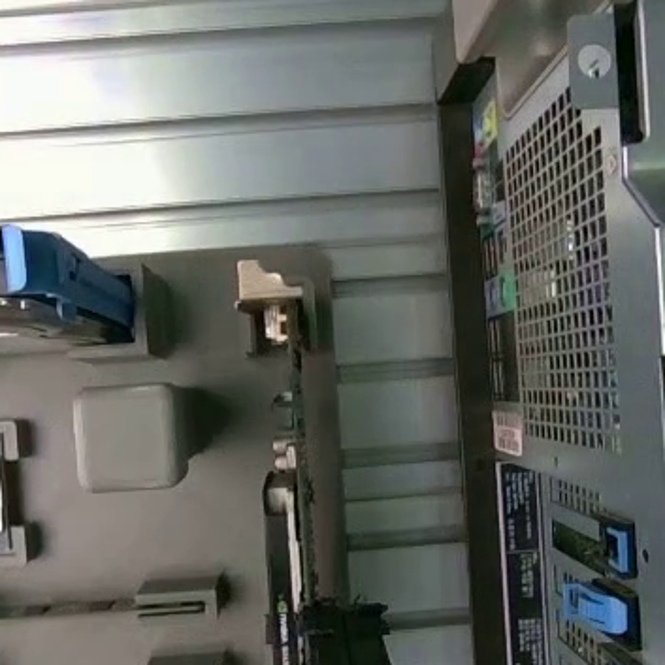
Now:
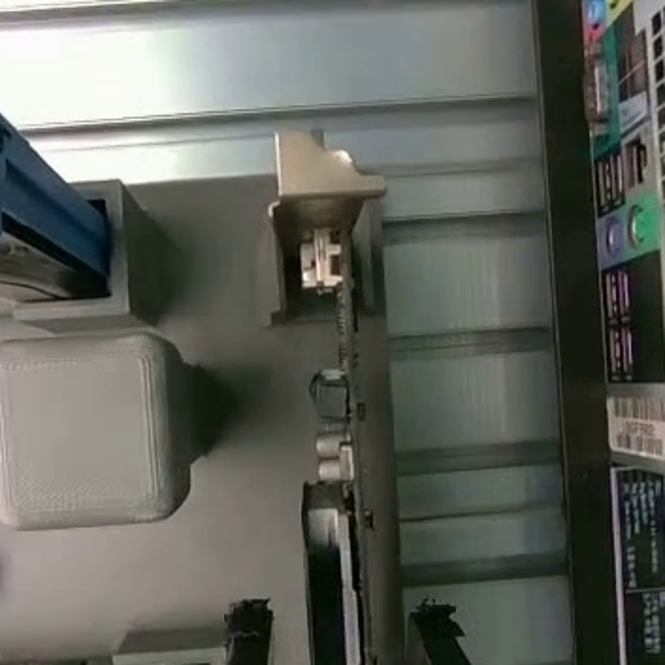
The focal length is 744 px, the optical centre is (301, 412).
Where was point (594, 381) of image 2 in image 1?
[479, 399]
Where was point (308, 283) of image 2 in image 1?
[269, 335]
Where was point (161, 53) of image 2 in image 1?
[169, 157]
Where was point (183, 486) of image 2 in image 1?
[183, 474]
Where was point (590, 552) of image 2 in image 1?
[481, 523]
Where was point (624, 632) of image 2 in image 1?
[507, 582]
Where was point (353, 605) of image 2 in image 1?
[296, 551]
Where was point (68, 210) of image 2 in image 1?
[109, 291]
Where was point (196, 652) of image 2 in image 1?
[192, 593]
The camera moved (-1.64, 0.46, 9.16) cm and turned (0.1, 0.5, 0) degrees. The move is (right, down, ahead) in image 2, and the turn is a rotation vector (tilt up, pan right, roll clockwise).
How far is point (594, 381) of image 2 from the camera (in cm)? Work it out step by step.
Same point in image 1: (479, 399)
Lens distortion: small
Corrected for the turn = (479, 399) rotated by (-0.1, -0.5, 0) degrees = (472, 400)
Disparity in x = 472 - 594 = -122 px
Pixels from centre = 472 - 301 = 171 px
Depth = (focal length * move right - pixels from centre * move ahead) / disparity = (744 * (-1.64) - 171 * 9.16) / (-122) = (-1220.16 - 1566.36) / (-122) = -2786.52 / (-122) = 22.8 cm
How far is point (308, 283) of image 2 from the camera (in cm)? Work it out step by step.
Same point in image 1: (269, 335)
Lens distortion: small
Corrected for the turn = (269, 335) rotated by (-0.1, -0.5, 0) degrees = (262, 336)
Disparity in y = 336 - 283 = 53 px
Pixels from centre = 336 - 412 = -76 px
Depth = (focal length * move down - pixels from centre * move ahead) / disparity = (744 * 0.46 - (-76) * 9.16) / 53 = (342.24 - (-696.16)) / 53 = 1038.4 / 53 = 19.6 cm
